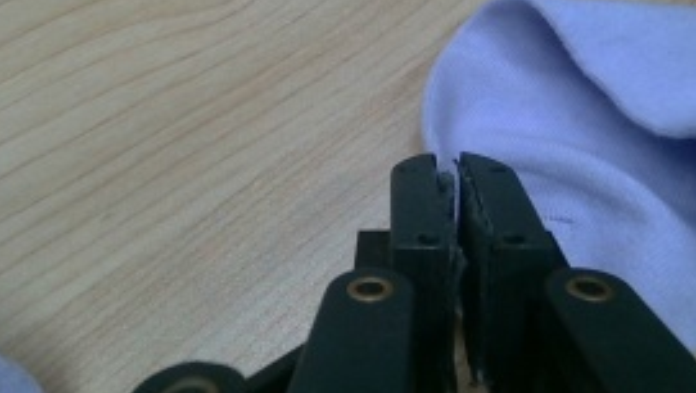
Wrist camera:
Input: What is the true 3D distance from the sock at x=666, y=119 to point x=430, y=114? Give it in cm. Reply in plain English.
Output: roughly 4.2 centimeters
Input: Range to point x=489, y=165? Give it in cm. Reply in plain English.
Output: 9.3 centimeters.
Input: Quick one: the sock at x=666, y=119 nearer the lens than point x=373, y=342? Return a boolean.
Output: False
Input: Depth-wise, which is further back, point x=368, y=255 or point x=139, y=132? Reply in plain English.
Output: The more distant is point x=139, y=132.
Input: Point x=656, y=301 to point x=139, y=132, how far? Give it in cm. Reply in plain English.
Output: They're about 11.2 centimeters apart.
Input: Of point x=265, y=37 and point x=656, y=301, which has the smaller depth? Reply in plain English.
Output: That would be point x=656, y=301.
Input: In the actual world, point x=489, y=165 is how far from point x=368, y=255? Give it in cm. Reply in plain English.
Output: Roughly 2.6 centimeters in a straight line.
